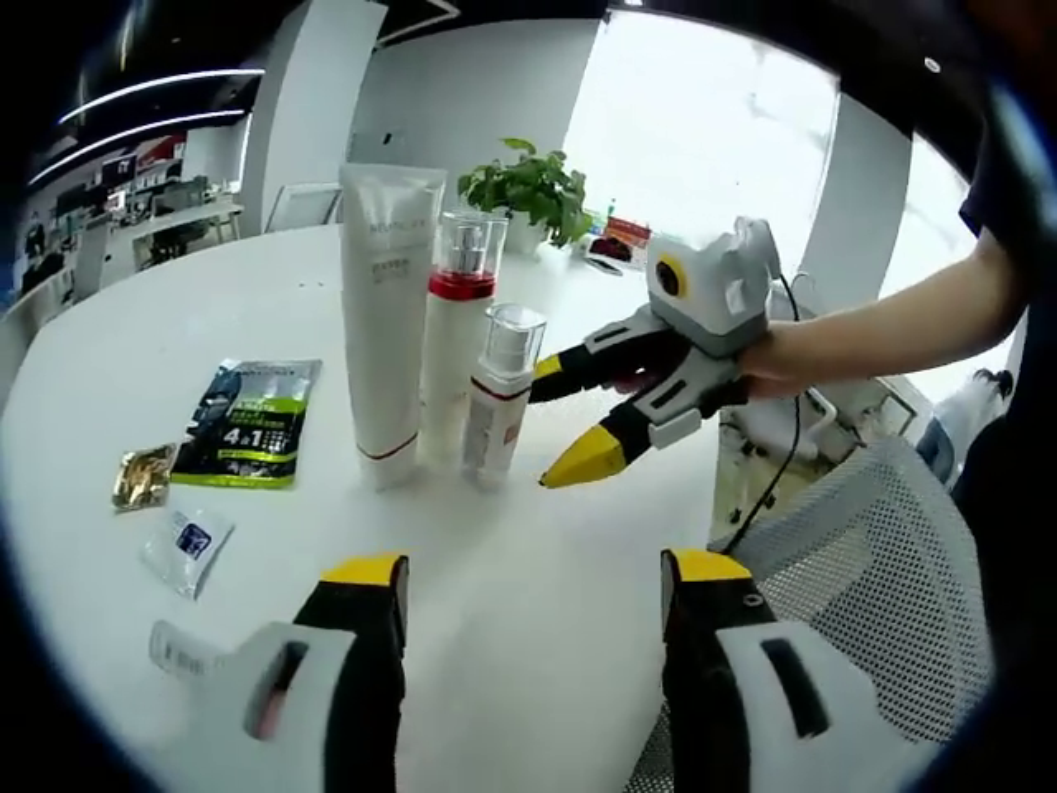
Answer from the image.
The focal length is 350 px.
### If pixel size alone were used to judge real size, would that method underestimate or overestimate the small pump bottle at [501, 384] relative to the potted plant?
overestimate

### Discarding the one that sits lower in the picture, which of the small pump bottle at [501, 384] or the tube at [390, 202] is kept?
the tube

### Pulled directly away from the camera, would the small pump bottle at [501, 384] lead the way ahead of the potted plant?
no

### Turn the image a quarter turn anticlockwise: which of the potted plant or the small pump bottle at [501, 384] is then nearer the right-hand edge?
the small pump bottle

